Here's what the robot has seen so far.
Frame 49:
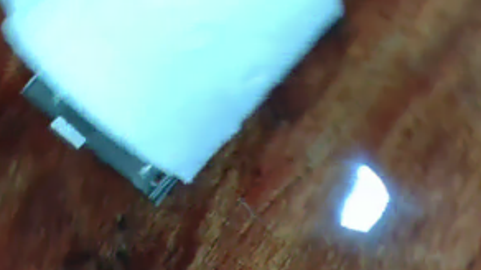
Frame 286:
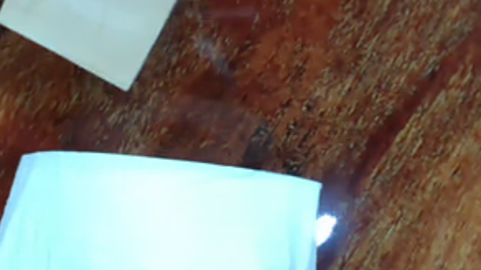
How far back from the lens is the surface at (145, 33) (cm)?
28.5 cm
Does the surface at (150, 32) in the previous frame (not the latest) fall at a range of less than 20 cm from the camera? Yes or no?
no
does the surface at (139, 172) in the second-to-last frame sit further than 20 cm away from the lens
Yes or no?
yes
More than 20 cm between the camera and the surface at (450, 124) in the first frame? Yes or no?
yes
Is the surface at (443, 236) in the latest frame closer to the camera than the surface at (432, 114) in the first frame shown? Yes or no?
yes
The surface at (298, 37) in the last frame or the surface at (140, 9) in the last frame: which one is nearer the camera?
the surface at (140, 9) in the last frame
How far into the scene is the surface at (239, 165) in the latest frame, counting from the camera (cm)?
35.8 cm
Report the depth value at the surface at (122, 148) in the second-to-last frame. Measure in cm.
41.8 cm
